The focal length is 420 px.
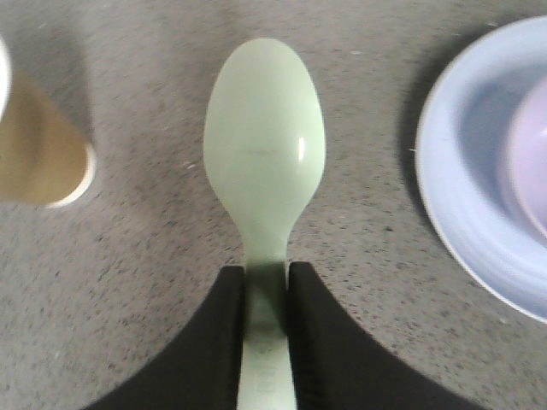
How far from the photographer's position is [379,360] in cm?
7.2

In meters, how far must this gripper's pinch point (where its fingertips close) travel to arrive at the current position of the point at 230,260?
0.188

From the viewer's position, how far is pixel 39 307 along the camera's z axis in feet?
0.997

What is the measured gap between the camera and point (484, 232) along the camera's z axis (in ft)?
0.959

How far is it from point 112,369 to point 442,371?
0.221 metres

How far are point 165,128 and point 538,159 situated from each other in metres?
0.279

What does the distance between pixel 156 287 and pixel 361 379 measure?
258 millimetres

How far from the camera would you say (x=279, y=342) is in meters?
0.108

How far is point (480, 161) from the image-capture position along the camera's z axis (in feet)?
1.006

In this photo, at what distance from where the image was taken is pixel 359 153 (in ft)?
1.051

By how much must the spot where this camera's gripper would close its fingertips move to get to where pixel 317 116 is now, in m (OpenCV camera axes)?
(0.016, -0.052, 0.009)

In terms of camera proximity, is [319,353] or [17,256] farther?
[17,256]

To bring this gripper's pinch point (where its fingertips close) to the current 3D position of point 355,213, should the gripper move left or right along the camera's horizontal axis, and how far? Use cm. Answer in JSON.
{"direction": "right", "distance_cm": 6.8}

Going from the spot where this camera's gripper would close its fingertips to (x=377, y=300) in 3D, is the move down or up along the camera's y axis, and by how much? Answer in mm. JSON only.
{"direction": "down", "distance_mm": 49}

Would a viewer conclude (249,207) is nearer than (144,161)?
Yes

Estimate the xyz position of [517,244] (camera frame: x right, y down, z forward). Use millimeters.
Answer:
(174, 40, 291)

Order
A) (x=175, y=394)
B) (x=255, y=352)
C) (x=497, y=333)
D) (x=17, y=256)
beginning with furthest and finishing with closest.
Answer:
(x=17, y=256), (x=497, y=333), (x=255, y=352), (x=175, y=394)

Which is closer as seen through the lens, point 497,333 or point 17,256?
point 497,333

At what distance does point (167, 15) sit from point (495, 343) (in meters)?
0.352

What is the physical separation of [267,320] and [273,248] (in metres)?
0.018

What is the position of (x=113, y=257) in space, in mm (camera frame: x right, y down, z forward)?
(-110, 52, 310)

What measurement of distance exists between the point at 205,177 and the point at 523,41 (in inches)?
10.04

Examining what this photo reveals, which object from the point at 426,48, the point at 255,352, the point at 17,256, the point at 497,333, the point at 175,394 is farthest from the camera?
the point at 426,48

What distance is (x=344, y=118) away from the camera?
1.075 feet

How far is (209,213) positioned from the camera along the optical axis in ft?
1.032

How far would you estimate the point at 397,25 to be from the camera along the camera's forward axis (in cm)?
34.4

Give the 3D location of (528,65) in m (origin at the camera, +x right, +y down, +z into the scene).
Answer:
(0.197, -0.090, 0.315)
